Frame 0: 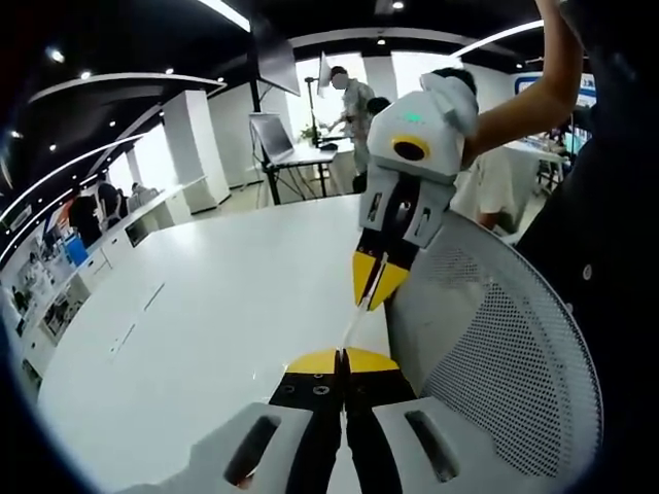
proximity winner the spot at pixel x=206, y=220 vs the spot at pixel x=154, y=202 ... The spot at pixel x=206, y=220
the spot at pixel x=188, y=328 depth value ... 13 inches
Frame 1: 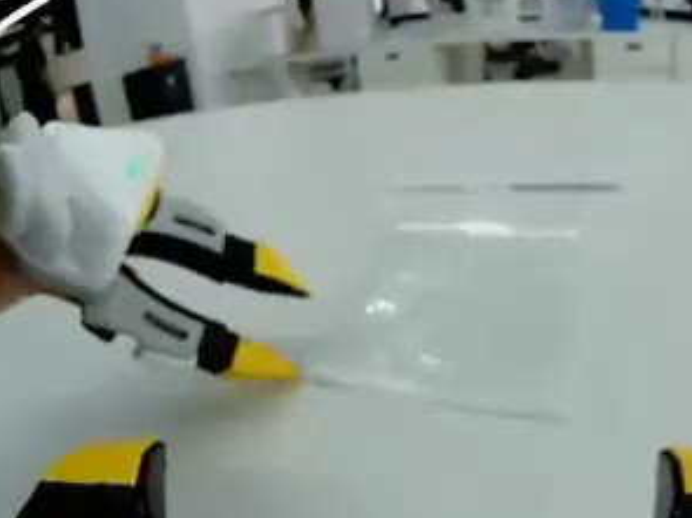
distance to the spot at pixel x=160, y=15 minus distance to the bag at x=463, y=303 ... 81 inches
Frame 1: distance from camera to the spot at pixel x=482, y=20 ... 84 inches
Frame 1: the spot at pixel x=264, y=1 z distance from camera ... 113 inches
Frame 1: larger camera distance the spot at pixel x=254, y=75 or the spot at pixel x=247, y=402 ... The spot at pixel x=254, y=75
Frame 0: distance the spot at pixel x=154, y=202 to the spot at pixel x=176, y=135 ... 73 inches
